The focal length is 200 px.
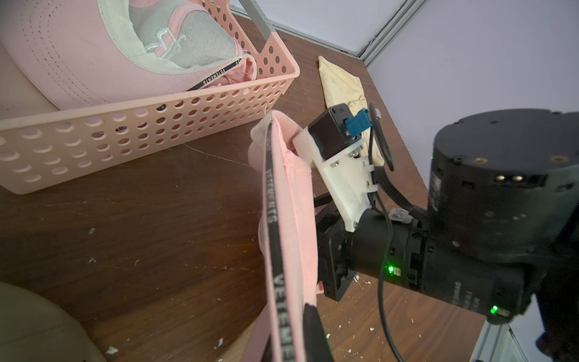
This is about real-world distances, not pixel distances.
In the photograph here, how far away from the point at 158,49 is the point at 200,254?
0.691 ft

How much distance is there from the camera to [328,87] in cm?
42.2

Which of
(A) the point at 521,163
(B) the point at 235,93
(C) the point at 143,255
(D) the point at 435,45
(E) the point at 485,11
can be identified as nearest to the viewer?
(A) the point at 521,163

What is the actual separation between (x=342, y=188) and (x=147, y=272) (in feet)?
0.586

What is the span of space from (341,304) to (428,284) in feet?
0.510

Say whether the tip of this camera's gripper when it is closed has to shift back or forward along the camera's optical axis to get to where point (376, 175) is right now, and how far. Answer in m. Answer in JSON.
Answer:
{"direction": "forward", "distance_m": 0.076}

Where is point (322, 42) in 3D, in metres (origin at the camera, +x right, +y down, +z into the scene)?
(0.084, -0.367, 0.518)

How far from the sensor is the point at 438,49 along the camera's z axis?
50.7 cm

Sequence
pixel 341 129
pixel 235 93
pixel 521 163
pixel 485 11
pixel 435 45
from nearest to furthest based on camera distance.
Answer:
pixel 521 163
pixel 341 129
pixel 235 93
pixel 485 11
pixel 435 45

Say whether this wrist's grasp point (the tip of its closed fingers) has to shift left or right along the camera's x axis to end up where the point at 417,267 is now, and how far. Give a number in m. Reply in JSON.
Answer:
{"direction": "right", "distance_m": 0.088}

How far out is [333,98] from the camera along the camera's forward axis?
415mm

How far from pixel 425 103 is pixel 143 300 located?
0.693m

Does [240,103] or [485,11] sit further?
[485,11]

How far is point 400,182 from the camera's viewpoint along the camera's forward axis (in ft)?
1.527

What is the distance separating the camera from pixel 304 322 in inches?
2.57

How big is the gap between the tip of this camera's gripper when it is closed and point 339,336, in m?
0.199

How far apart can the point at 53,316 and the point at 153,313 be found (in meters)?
0.060

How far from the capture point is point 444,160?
98 mm

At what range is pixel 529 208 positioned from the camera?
85mm

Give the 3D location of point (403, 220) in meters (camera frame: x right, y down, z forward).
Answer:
(0.089, 0.017, 0.160)

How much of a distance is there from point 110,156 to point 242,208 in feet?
0.419

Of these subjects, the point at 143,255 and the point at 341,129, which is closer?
the point at 341,129

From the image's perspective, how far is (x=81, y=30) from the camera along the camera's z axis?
0.183 metres

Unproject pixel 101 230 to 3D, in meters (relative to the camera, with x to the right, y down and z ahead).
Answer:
(-0.158, 0.026, 0.170)

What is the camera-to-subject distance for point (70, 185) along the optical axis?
0.557ft

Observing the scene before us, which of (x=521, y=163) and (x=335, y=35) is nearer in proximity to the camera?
(x=521, y=163)

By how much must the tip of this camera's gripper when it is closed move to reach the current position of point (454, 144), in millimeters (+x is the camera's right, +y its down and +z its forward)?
(83, -75, 7)
